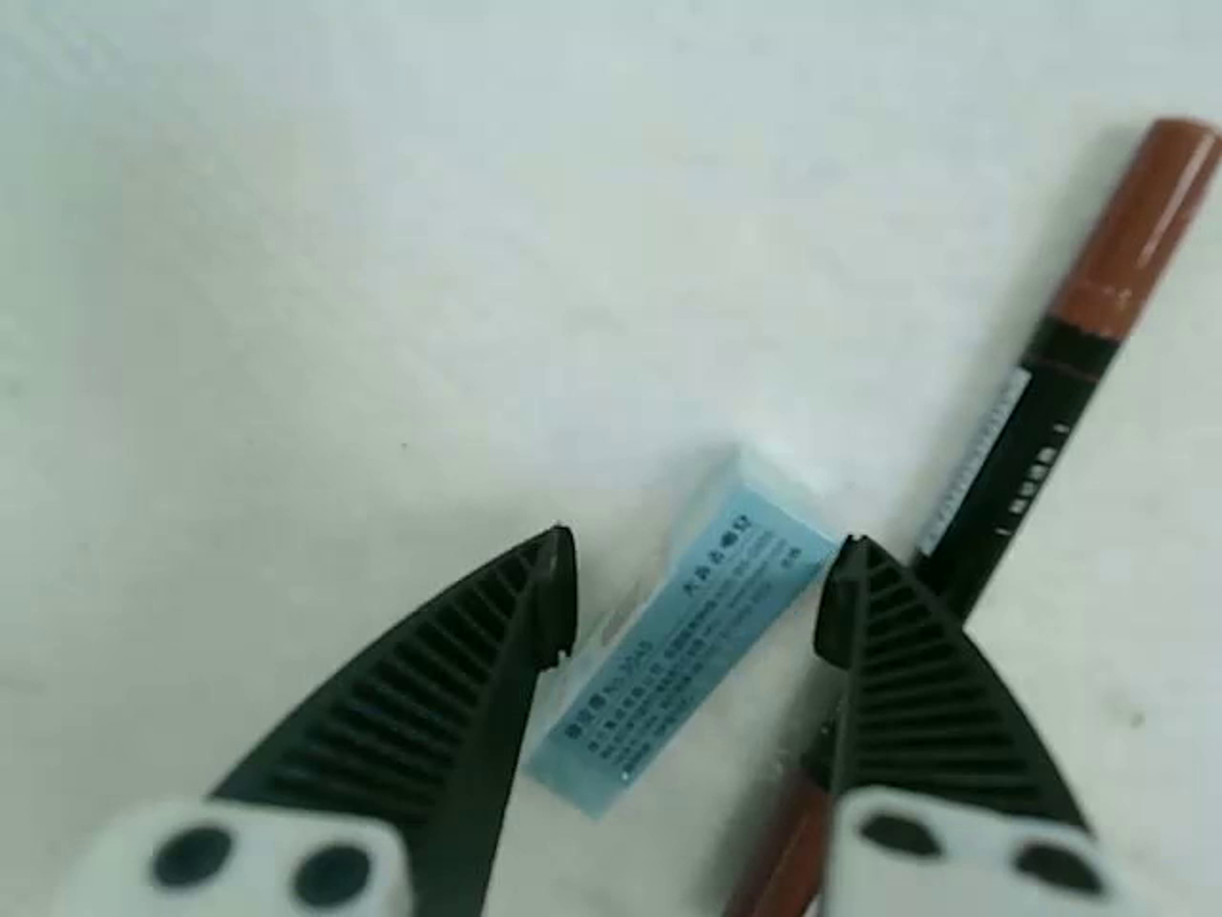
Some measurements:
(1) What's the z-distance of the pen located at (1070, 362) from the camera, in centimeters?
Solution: 11.6 centimeters.
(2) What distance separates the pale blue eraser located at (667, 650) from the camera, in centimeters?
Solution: 13.4 centimeters.
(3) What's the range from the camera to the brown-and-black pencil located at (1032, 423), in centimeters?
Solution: 12.0 centimeters.
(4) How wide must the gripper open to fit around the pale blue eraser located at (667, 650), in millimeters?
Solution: 19 millimeters.
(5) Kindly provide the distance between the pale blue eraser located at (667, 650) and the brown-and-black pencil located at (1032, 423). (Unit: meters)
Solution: 0.063 meters.
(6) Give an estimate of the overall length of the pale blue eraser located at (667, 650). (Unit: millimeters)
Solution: 65 millimeters.
